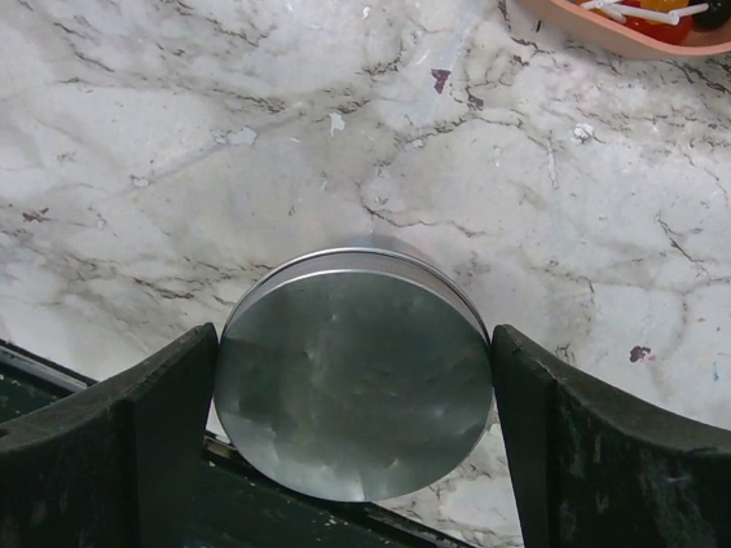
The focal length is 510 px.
The spot at pixel (102, 284) is how far from the camera? Round it. Use a full sentence.
Relative to the camera, the spot at pixel (102, 284) sits at a depth of 25 cm.

Is distance camera to the spot at pixel (528, 58) smaller than 50 cm? True or false?
true

I want to know how far the spot at pixel (39, 93) is from the spot at pixel (295, 402). Round it. Use a full sentence.
The real-world distance between the spot at pixel (39, 93) and the spot at pixel (295, 402) is approximately 19 cm.

